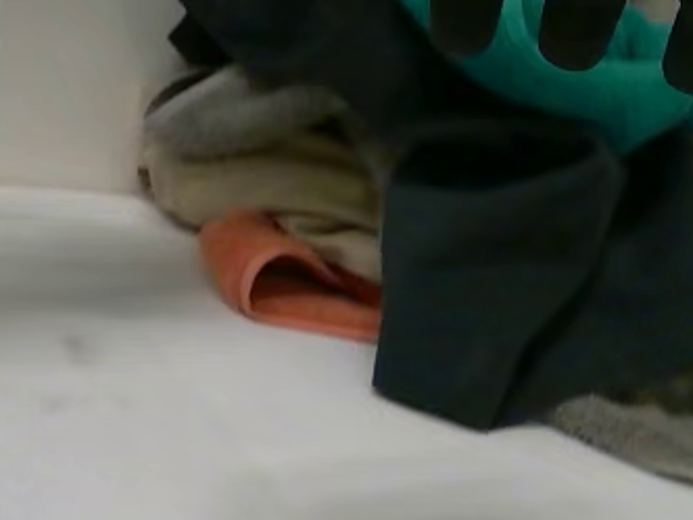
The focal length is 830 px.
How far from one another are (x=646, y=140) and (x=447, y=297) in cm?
12.8

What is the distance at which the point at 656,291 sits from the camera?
33.9 cm

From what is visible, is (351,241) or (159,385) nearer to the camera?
(159,385)

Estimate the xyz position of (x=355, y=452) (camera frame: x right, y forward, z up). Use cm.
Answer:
(0.3, 28.6, -6.8)

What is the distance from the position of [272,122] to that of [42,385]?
209mm

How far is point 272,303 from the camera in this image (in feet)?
1.308

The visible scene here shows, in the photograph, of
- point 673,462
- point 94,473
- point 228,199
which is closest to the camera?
point 94,473

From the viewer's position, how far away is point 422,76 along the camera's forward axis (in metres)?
0.383

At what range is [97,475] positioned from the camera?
0.236 meters

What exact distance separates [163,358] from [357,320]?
0.112 m

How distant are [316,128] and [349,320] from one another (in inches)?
4.33

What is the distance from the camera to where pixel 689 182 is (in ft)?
1.203

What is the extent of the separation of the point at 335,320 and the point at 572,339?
0.115 meters

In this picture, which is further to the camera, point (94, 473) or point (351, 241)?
point (351, 241)

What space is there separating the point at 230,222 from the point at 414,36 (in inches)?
5.33

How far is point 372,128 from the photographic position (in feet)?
1.317

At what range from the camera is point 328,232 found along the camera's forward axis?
435 mm

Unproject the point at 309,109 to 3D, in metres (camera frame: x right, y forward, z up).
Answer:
(-0.019, 0.428, 0.075)

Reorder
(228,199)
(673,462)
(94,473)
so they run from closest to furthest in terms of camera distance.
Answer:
(94,473) → (673,462) → (228,199)

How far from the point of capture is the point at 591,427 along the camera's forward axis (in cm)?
33.5

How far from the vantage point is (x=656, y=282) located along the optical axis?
0.340 meters

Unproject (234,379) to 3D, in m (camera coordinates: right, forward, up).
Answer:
(-0.044, 0.320, -0.047)

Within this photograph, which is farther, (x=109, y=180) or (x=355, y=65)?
(x=109, y=180)
